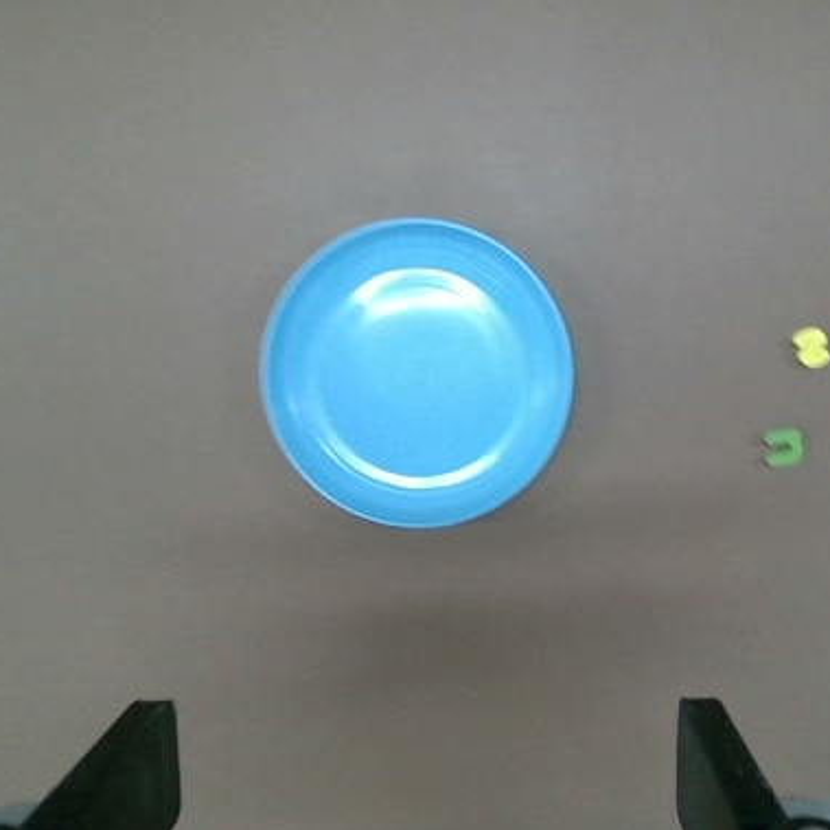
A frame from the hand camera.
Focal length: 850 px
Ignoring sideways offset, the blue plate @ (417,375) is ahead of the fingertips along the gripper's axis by 0.401 meters.
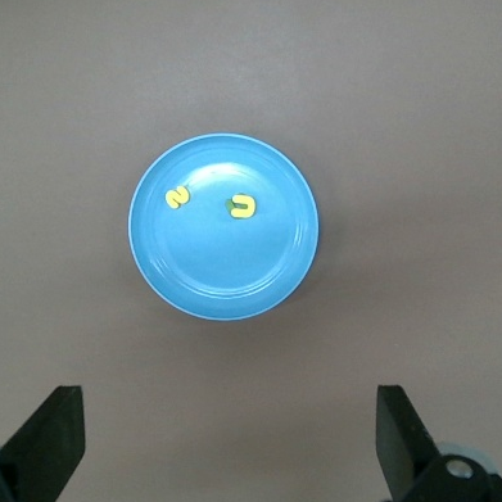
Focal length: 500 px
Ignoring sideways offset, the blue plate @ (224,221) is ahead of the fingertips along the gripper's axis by 0.375 meters.
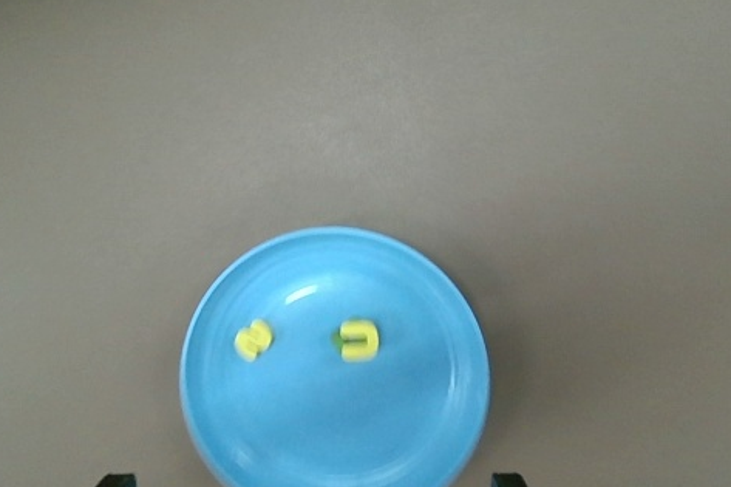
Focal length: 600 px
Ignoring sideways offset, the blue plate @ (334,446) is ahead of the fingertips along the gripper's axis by 0.235 meters.
